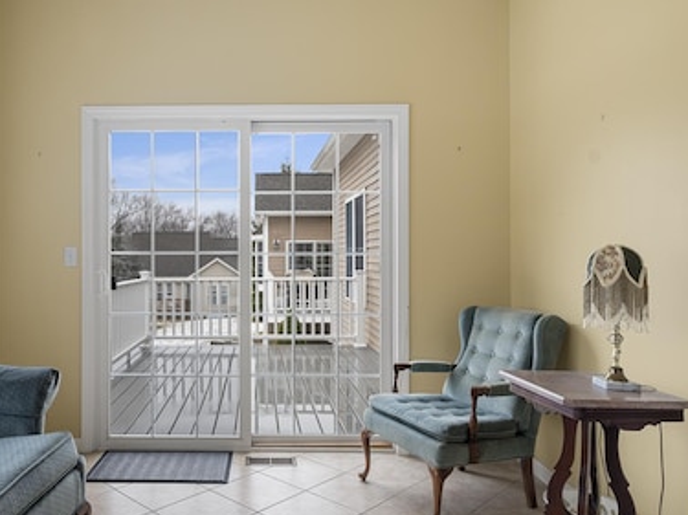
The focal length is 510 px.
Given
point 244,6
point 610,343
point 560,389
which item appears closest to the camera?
point 560,389

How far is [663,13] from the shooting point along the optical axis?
2.26 m

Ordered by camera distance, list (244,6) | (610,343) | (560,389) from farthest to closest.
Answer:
(244,6) > (610,343) > (560,389)

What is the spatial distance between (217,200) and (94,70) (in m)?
1.13

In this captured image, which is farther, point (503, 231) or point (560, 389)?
point (503, 231)

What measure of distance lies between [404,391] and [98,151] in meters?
2.49

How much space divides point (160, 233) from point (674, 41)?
2.69 meters

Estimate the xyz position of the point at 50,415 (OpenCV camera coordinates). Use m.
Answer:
(-1.86, 1.00, 2.99)

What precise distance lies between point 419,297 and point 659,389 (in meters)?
1.32

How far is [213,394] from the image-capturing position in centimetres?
341

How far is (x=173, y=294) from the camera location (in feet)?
10.5

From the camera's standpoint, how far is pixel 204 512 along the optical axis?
2441mm

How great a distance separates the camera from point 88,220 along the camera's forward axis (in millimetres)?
3007

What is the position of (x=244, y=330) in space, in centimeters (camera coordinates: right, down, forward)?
(-65, 47, 327)

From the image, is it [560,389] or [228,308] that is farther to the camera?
[228,308]

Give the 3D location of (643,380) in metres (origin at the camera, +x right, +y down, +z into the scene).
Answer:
(1.21, 0.51, 2.43)

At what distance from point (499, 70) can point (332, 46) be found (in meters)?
1.05

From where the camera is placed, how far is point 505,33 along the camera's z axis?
3412mm

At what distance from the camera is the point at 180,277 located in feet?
10.5

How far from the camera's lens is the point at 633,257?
2.09 metres

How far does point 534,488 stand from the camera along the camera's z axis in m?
2.91

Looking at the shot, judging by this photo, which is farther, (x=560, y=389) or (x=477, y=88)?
(x=477, y=88)

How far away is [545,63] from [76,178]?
2823 mm
